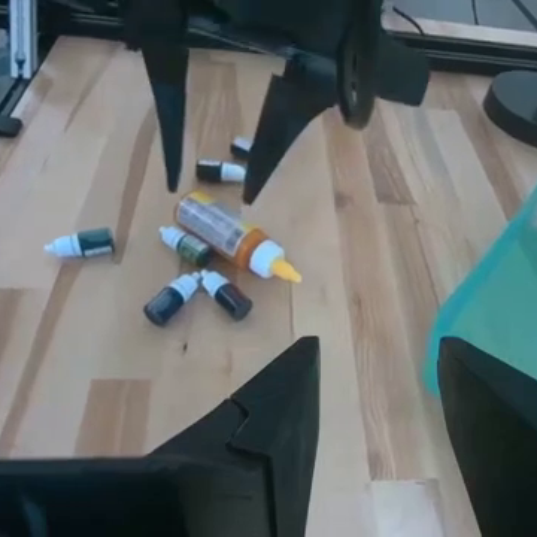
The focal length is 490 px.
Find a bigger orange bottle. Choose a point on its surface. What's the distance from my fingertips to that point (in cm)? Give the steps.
Where the fingertips would meet: pixel (381, 353), depth ≈ 10.9 cm
Bigger orange bottle: pixel (205, 217), depth ≈ 38.4 cm
Ahead = object depth − fingertip depth = 38.4 − 10.9 = 27.5 cm
Right of the fingertips ≈ -11.3 cm
Down from the fingertips ≈ -6.1 cm
Straight-line distance = √(ahead² + right² + down²) = √(27.5² + (-11.3)² + (-6.1)²) = 30.4 cm
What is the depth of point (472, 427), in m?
0.086
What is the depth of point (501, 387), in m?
0.078
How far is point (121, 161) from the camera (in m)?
0.460
